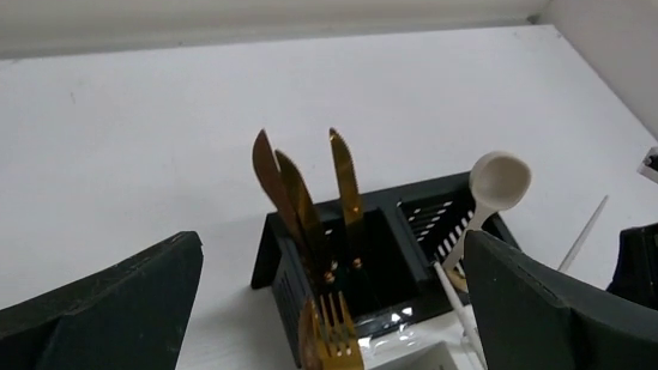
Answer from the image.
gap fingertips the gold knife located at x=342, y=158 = 179mm
